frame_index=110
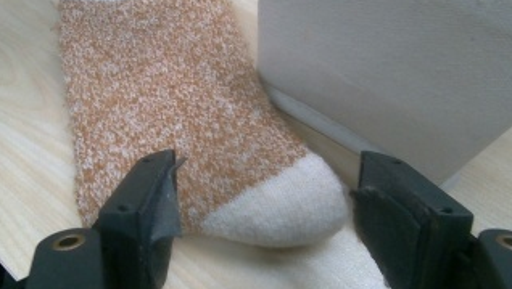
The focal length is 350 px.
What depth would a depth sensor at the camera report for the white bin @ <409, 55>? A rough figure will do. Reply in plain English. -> The white bin @ <409, 55> sits 0.12 m from the camera.
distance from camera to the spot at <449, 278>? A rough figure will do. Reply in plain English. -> Relative to the camera, the spot at <449, 278> sits at a depth of 0.07 m.
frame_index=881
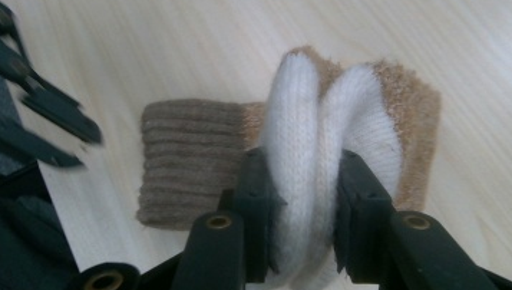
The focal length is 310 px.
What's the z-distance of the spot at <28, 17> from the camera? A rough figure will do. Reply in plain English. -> Relative to the camera, the spot at <28, 17> sits at a depth of 0.28 m.
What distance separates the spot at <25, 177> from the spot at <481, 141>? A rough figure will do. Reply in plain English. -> From the spot at <25, 177> to the spot at <481, 141> it is 0.48 m.
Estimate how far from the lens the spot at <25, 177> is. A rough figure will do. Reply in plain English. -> The photo places the spot at <25, 177> at a depth of 0.38 m.
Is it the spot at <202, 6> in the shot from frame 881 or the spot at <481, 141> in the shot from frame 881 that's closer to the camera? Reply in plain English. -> In the depth comparison of the spot at <202, 6> in the shot from frame 881 and the spot at <481, 141> in the shot from frame 881, the closer one is the spot at <481, 141> in the shot from frame 881.
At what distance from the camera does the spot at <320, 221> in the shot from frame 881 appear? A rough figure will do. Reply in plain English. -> The z-distance from the camera to the spot at <320, 221> in the shot from frame 881 is 0.09 m.
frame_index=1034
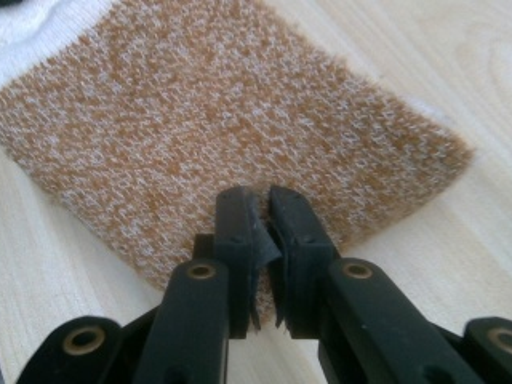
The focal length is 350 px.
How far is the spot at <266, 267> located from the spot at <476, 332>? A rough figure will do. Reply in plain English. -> A straight line from the spot at <266, 267> to the spot at <476, 332> would be 0.05 m long.
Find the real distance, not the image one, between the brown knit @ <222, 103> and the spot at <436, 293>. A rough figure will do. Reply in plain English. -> Straight-line distance, the brown knit @ <222, 103> to the spot at <436, 293>: 0.11 m.
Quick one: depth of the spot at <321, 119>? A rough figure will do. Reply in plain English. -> From the look of it, the spot at <321, 119> is 0.11 m from the camera.
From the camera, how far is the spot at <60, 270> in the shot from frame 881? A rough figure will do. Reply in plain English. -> The distance between the lens and the spot at <60, 270> in the shot from frame 881 is 0.30 m.
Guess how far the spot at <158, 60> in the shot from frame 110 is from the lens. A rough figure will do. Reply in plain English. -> The camera depth at the spot at <158, 60> in the shot from frame 110 is 0.17 m.
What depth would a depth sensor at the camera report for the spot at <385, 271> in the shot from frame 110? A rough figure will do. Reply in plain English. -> Relative to the camera, the spot at <385, 271> in the shot from frame 110 sits at a depth of 0.09 m.
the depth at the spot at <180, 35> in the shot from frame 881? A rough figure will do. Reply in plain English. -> The distance from the camera to the spot at <180, 35> in the shot from frame 881 is 0.27 m.
